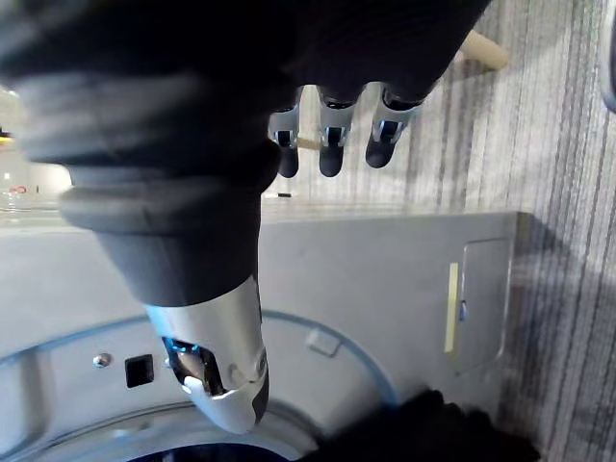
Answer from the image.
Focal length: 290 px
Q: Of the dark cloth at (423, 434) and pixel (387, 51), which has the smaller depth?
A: Pixel (387, 51).
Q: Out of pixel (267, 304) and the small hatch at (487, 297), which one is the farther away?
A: The small hatch at (487, 297).
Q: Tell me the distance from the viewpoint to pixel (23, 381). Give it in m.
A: 0.133 metres.
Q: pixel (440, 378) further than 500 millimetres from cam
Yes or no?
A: No.
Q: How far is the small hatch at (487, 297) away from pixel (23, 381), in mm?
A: 393 millimetres.
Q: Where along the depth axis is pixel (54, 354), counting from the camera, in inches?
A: 5.5 inches.
